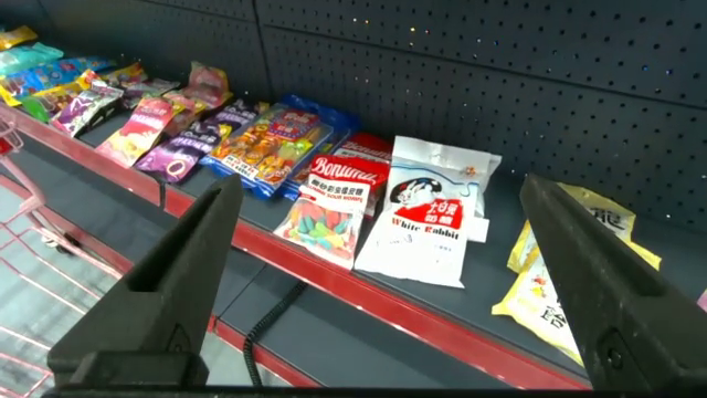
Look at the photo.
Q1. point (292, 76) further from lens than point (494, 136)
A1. Yes.

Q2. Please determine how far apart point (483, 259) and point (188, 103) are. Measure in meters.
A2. Approximately 0.645 meters.

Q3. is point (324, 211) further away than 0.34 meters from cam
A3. Yes.

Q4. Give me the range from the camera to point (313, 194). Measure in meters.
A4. Approximately 0.537 meters.

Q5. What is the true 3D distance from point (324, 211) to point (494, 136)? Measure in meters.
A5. Approximately 0.301 meters.

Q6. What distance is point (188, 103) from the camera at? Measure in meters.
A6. Approximately 0.749 meters.

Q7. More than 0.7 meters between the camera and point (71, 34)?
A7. Yes.

